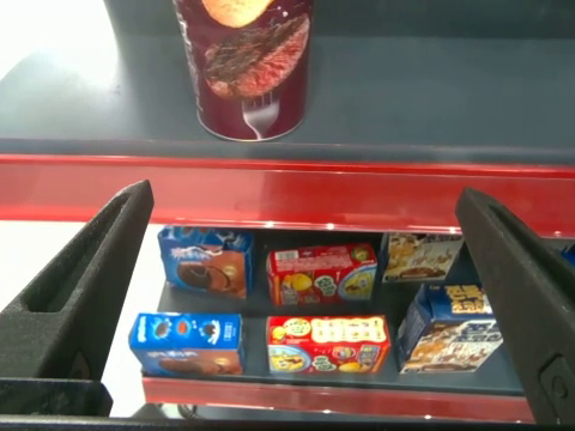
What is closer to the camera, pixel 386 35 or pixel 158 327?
pixel 386 35

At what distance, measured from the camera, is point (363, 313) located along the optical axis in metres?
0.54

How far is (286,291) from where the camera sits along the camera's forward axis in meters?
0.53

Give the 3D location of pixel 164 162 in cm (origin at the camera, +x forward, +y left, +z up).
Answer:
(20.7, 6.6, 2.9)

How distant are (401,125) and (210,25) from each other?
0.12m

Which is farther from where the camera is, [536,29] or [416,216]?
[536,29]

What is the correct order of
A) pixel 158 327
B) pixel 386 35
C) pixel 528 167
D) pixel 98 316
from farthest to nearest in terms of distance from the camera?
1. pixel 158 327
2. pixel 386 35
3. pixel 528 167
4. pixel 98 316

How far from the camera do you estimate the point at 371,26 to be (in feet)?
0.98

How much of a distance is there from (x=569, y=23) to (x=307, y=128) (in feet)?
0.82

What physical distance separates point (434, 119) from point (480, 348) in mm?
333

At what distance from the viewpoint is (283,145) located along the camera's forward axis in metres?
0.21

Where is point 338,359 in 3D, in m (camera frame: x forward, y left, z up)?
(0.467, -0.061, -0.172)

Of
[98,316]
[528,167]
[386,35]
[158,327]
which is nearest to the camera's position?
[98,316]

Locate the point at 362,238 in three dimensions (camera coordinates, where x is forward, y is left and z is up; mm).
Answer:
(553, -105, -32)

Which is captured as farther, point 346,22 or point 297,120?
point 346,22

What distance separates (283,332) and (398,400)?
0.573ft

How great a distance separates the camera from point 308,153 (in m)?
0.21

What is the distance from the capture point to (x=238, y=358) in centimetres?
45.0

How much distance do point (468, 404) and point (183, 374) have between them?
355 mm

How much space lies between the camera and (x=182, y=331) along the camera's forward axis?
0.45 meters

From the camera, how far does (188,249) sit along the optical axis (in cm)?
50.4

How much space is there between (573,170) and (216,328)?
36.9cm

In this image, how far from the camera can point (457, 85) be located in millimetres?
254
